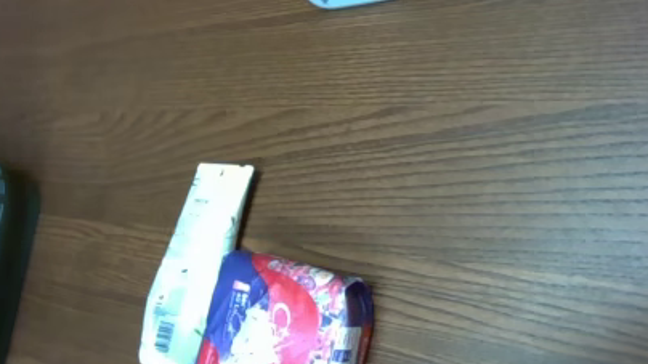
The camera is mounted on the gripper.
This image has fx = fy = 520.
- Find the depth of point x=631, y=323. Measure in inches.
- 12.2 in from the camera.
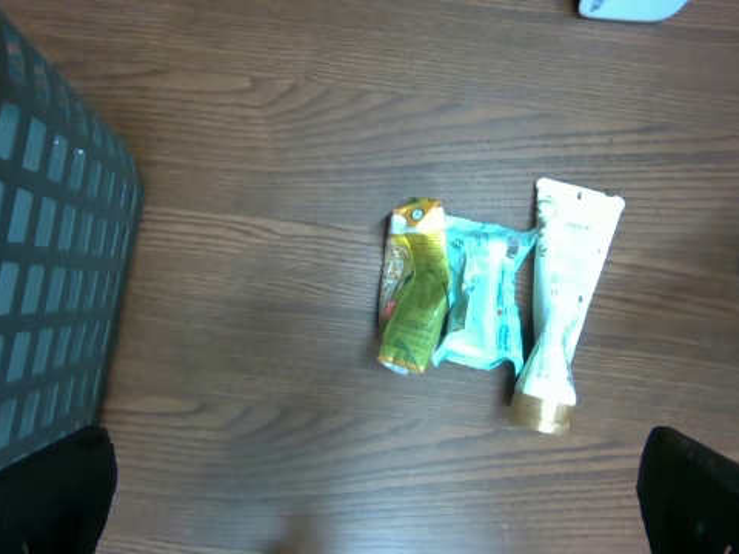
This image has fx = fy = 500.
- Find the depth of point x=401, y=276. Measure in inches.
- 16.4 in from the camera.
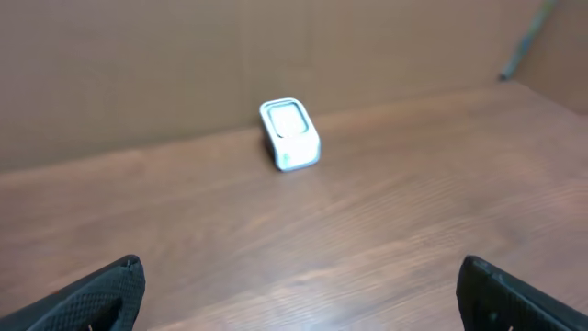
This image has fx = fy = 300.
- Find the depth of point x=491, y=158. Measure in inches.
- 26.2 in from the camera.
